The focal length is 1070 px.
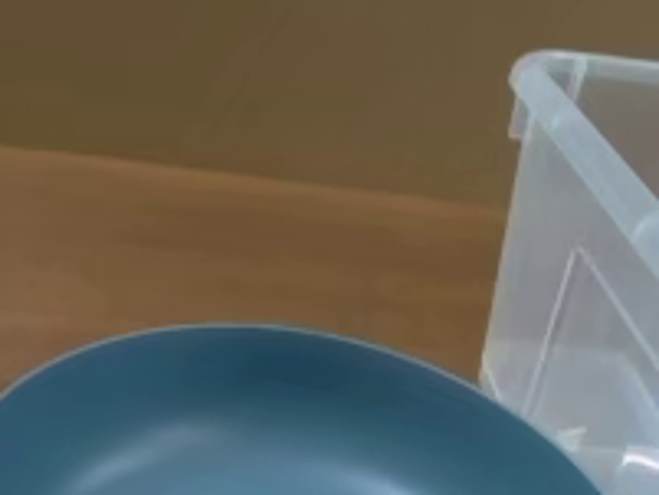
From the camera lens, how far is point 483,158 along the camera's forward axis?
0.632 m

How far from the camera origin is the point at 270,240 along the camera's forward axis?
552mm

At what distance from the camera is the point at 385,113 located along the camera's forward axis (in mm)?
615

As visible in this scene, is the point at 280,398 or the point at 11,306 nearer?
the point at 280,398

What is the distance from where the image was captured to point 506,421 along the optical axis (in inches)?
14.26

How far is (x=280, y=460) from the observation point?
0.377m

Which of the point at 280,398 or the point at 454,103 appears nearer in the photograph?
the point at 280,398

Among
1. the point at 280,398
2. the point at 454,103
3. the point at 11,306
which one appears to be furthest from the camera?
the point at 454,103

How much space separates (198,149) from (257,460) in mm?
280

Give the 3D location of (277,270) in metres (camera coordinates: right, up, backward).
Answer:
(-0.027, -0.012, -0.528)

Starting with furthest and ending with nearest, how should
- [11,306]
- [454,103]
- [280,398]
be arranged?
[454,103]
[11,306]
[280,398]

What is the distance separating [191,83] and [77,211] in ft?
0.343

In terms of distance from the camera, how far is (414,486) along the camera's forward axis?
371mm

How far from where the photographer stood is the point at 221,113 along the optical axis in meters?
0.608

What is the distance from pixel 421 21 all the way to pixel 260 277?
174 millimetres

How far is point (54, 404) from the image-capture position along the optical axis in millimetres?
332

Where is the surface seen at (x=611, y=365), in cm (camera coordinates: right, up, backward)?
(8.9, -3.9, -35.7)

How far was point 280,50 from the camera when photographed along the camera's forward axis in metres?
0.593

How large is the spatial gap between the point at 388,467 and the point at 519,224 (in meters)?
0.113

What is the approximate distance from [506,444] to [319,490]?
66mm

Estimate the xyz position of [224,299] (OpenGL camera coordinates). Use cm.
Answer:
(-5.0, -2.5, -49.3)

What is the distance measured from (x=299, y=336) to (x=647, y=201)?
12.5 cm
